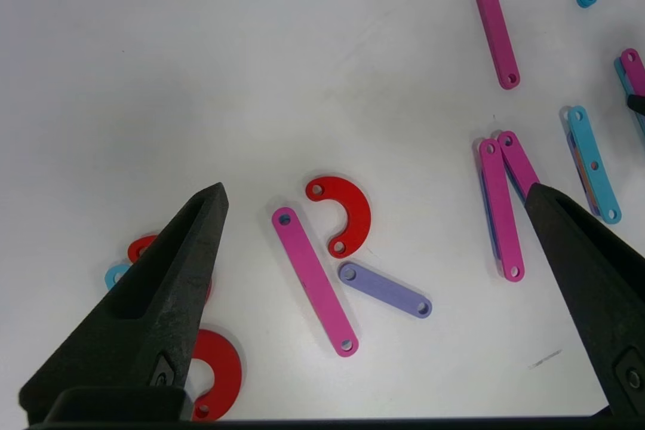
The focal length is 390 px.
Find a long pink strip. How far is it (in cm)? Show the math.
Pixel: (490, 151)
Edges: (487, 139), (514, 281)
Size in the image = sqrt((514 - 487)**2 + (281 - 139)**2) = 145 px
Physical size ~ 13.2 cm
Depth = focal length * physical size / size in the image = 390 * 13.2 / 145 = 35.5 cm
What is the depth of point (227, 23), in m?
0.31
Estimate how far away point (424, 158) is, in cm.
34.1
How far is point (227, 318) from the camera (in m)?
0.30
